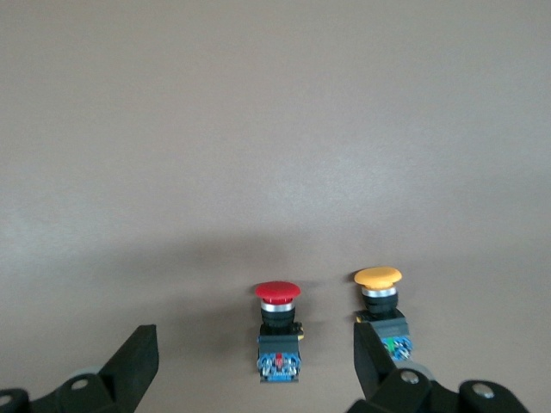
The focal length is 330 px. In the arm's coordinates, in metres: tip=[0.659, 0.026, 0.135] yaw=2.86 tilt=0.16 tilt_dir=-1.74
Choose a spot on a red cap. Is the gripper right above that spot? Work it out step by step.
Red cap: at (276, 292)
Spot straight below the gripper: (266, 282)
Error right in the picture ≈ 0.010 m
Error up in the picture ≈ -0.005 m
Picture right, in the arm's axes = (cos(yaw), sin(yaw)) = (cos(2.86), sin(2.86)) = (-0.961, 0.278)
Picture up, in the arm's axes = (-sin(yaw), cos(yaw)) = (-0.278, -0.961)
Move = error right × picture right + error up × picture up = 0.010 × (-0.961, 0.278) + (-0.005) × (-0.278, -0.961) = (-0.008, 0.008) m
Goal = tip + move = (0.659, 0.026) + (-0.008, 0.008) = (0.651, 0.034) m
Length of the move = √((-0.008)² + 0.008²) = 0.011 m
Lined up (within 0.02 m)? 0.011 < 0.02, so yes
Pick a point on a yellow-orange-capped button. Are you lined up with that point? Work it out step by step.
Yellow-orange-capped button: at (377, 277)
Spot straight below the gripper: (266, 282)
Error right in the picture ≈ 0.093 m
Error up in the picture ≈ 0.007 m
Picture right, in the arm's axes = (cos(yaw), sin(yaw)) = (cos(2.86), sin(2.86)) = (-0.961, 0.278)
Picture up, in the arm's axes = (-sin(yaw), cos(yaw)) = (-0.278, -0.961)
Move = error right × picture right + error up × picture up = 0.093 × (-0.961, 0.278) + 0.007 × (-0.278, -0.961) = (-0.091, 0.019) m
Goal = tip + move = (0.659, 0.026) + (-0.091, 0.019) = (0.568, 0.045) m
Length of the move = √((-0.091)² + 0.019²) = 0.093 m
Lined up (within 0.02 m)? 0.093 ≥ 0.02, so no
